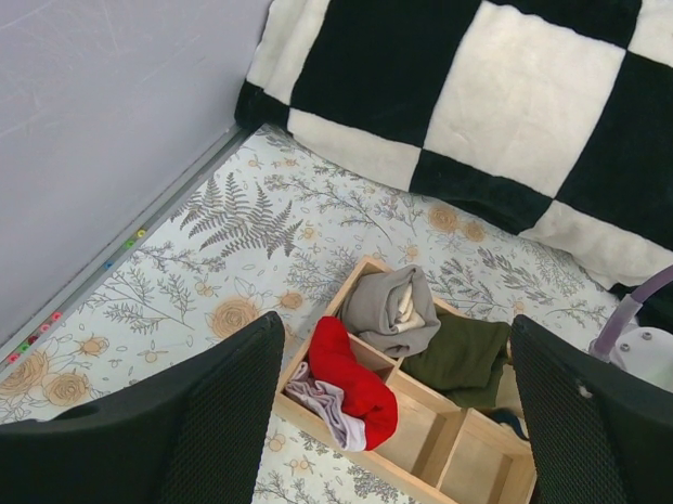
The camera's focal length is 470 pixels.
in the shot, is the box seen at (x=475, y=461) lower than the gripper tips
Yes
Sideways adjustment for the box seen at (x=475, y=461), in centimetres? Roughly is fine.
Right: 7 cm
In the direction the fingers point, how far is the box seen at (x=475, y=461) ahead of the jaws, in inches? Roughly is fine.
2 in
